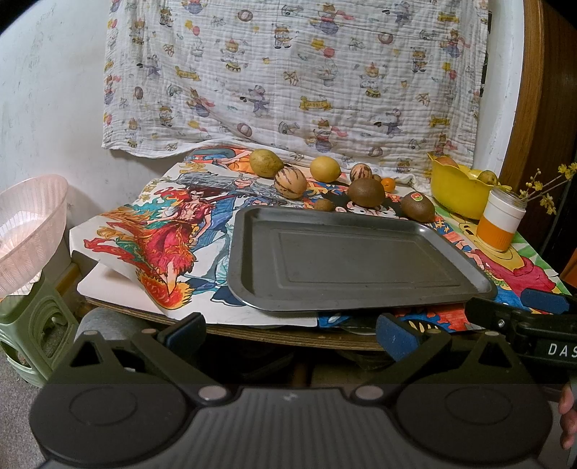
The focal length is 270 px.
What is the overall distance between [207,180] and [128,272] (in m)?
0.284

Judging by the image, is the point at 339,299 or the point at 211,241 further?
the point at 211,241

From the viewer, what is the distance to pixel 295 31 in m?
0.432

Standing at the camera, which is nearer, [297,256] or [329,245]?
[297,256]

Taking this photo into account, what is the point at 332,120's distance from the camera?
1.775 ft

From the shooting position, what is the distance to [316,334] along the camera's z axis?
208 millimetres

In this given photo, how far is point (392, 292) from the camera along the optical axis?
257mm

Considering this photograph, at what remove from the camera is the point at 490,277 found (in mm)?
286

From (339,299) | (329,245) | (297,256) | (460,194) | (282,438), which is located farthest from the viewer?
(460,194)

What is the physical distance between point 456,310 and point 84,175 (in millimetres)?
993

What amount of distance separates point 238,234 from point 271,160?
255 mm

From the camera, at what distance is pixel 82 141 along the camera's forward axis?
1.926ft

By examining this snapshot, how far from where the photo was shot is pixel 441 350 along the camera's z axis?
0.077m

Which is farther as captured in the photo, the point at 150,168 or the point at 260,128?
the point at 150,168

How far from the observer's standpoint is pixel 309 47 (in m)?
0.450

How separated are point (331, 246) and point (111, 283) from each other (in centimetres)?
24.7

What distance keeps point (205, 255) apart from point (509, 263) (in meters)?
0.495

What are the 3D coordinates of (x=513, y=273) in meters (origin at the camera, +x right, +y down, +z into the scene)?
(0.377, 0.039, 0.338)

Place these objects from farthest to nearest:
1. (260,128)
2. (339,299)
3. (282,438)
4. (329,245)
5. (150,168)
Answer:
(150,168) > (260,128) > (329,245) > (339,299) > (282,438)

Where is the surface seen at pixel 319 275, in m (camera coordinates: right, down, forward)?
(0.028, 0.025, 0.266)

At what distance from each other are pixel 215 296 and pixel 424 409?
20.4 centimetres

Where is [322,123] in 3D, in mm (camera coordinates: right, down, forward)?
(67, -279, 542)

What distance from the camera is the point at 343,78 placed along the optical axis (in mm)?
491
